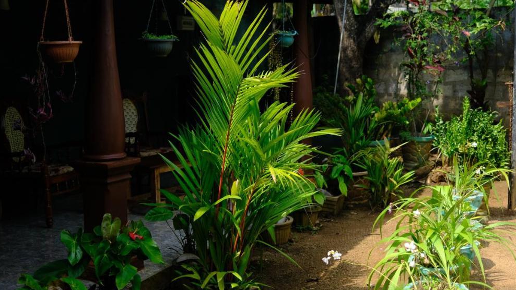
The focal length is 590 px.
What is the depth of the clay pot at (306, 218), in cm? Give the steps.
Edges: (292, 215), (319, 215)
Real span ≈ 25.9 cm
Apparent span = 319 - 292 = 27 px
Depth = focal length * real span / apparent span = 590 * 25.9 / 27 = 566.0 cm
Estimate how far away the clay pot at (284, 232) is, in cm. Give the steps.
Edges: (285, 216), (280, 246)
Real span ≈ 26.4 cm
Apparent span = sqrt((285 - 280)^2 + (246 - 216)^2) = 30 px
Depth = focal length * real span / apparent span = 590 * 26.4 / 30 = 519.2 cm
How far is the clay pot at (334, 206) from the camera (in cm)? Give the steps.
Edges: (322, 206), (343, 206)
Real span ≈ 22.3 cm
Apparent span = 343 - 322 = 21 px
Depth = focal length * real span / apparent span = 590 * 22.3 / 21 = 626.5 cm
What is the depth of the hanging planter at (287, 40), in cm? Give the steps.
Edges: (275, 34), (297, 34)
Real span ≈ 23.7 cm
Apparent span = 297 - 275 = 22 px
Depth = focal length * real span / apparent span = 590 * 23.7 / 22 = 635.6 cm
